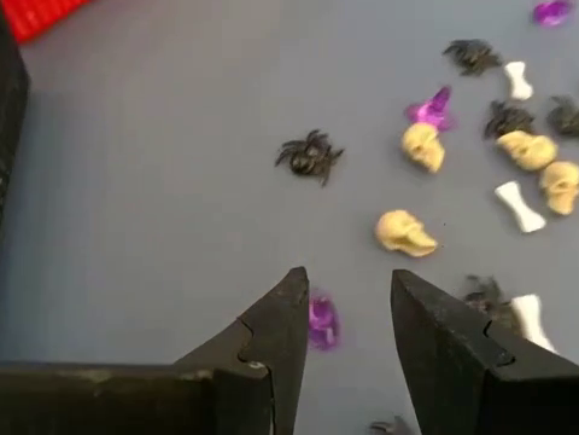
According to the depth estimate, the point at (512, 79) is 21.2 centimeters from the camera.
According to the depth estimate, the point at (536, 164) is 17.8 centimeters from the camera.
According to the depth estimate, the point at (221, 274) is 15.6 centimeters from the camera.
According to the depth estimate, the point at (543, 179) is 17.8 centimeters from the camera.
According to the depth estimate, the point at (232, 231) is 16.5 centimeters from the camera.
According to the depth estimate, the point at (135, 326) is 14.5 centimeters from the camera.
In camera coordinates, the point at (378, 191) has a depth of 17.7 centimeters.
